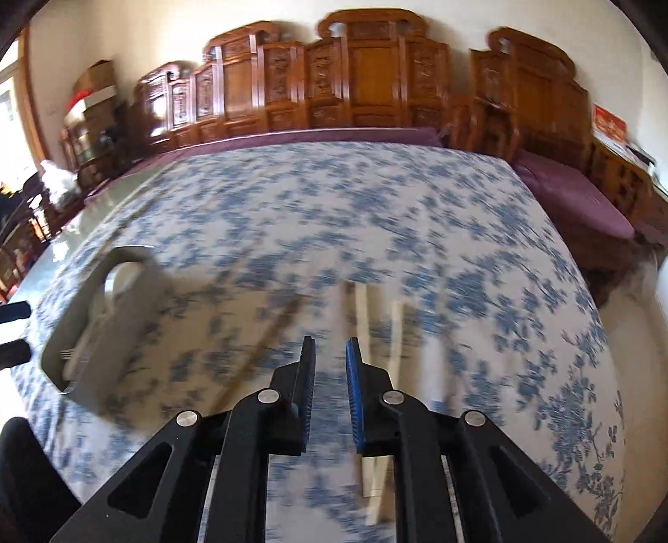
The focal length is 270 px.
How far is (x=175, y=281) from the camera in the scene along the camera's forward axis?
29.7 centimetres

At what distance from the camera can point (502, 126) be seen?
24.19 inches

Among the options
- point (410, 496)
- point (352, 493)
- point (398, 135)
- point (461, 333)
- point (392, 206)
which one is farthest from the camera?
point (398, 135)

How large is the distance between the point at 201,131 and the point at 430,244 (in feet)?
5.167

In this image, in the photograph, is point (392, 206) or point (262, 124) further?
point (262, 124)

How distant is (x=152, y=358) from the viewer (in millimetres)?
218

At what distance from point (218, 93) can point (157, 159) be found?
1.845 ft

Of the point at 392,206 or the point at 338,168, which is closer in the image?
the point at 392,206

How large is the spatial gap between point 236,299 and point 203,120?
1518 mm

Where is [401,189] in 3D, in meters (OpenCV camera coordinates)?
(0.111, -0.135, 0.411)

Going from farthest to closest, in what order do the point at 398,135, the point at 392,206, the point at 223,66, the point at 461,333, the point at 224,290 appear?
the point at 223,66 → the point at 398,135 → the point at 392,206 → the point at 224,290 → the point at 461,333

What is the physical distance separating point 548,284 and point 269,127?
137.5 cm

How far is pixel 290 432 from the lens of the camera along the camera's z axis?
65 millimetres

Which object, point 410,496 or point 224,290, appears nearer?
point 410,496

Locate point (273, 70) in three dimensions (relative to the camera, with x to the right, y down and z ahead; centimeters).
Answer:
(-30.4, -103.1, 104.2)

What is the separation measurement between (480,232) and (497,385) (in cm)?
21.6

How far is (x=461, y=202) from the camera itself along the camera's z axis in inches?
14.80

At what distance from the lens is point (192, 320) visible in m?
0.251

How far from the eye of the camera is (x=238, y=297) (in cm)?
27.0

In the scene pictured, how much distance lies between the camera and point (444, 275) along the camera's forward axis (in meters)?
0.269

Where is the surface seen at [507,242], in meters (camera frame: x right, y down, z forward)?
(0.235, -0.041, 0.302)

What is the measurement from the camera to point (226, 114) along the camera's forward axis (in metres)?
1.214

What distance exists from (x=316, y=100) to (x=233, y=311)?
121.1cm
